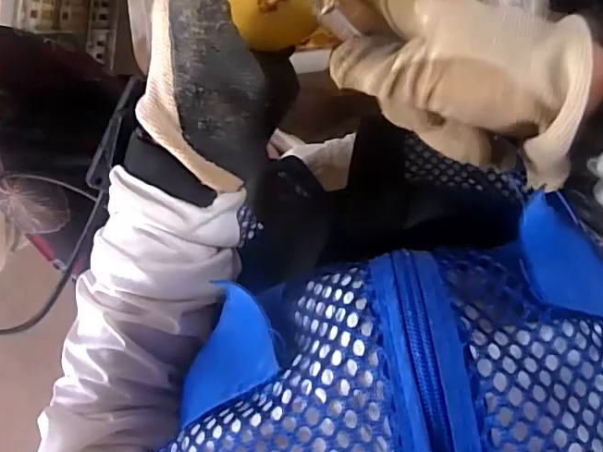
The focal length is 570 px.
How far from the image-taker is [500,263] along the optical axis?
0.21m

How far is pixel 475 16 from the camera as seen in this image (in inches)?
9.22

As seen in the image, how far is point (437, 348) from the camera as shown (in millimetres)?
179

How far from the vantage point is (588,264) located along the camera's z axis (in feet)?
0.74

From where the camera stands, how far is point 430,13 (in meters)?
0.23

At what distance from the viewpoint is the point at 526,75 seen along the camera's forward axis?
22.2 cm

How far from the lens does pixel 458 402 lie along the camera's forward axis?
0.565ft

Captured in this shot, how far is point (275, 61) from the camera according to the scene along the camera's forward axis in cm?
29.5

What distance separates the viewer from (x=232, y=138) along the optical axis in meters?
0.29

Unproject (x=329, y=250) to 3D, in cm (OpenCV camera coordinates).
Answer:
(1.4, 1.3, 28.9)
